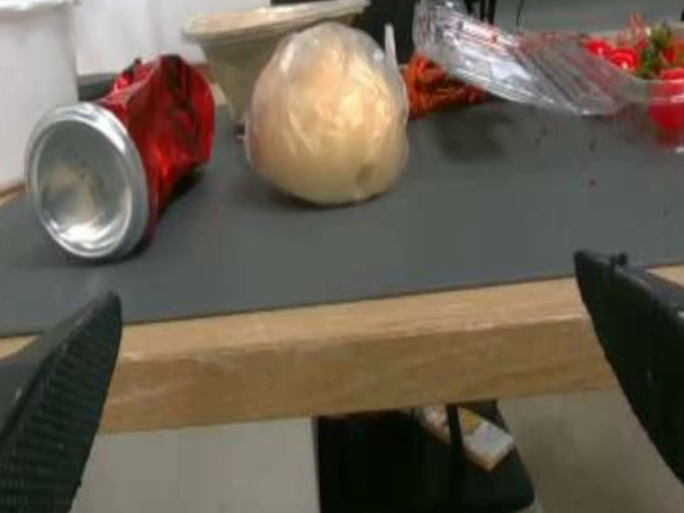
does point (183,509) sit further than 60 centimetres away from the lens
yes

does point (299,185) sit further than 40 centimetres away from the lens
no

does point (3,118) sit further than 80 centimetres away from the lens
no

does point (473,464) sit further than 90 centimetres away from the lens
yes

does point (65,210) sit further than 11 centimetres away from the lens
yes

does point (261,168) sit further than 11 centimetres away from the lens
yes

